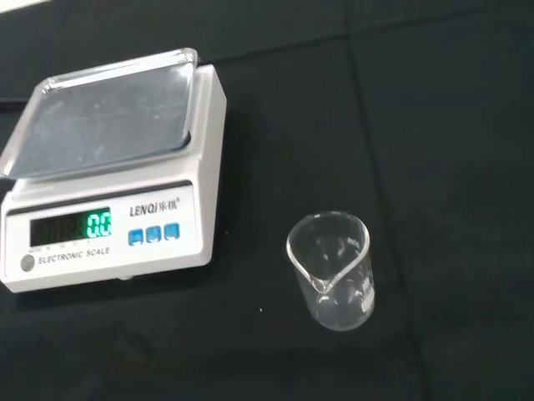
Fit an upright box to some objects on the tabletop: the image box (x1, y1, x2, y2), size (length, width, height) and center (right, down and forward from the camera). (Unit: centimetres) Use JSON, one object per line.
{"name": "clear glass beaker", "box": [286, 211, 375, 331], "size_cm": [5.4, 5.2, 7.7], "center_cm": [4.7, 5.2, 35.2]}

